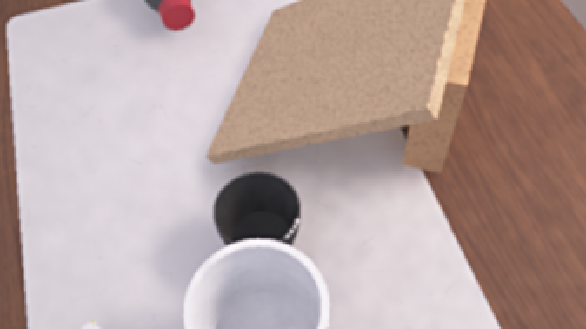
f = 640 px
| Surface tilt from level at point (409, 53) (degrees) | 37° |
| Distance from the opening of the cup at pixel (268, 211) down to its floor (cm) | 4.3 cm |
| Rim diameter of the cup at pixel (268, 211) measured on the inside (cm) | 5.7 cm |
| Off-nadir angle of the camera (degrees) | 32° |
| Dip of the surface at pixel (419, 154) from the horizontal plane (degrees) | 90° |
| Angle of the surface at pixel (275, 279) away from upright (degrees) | 3° |
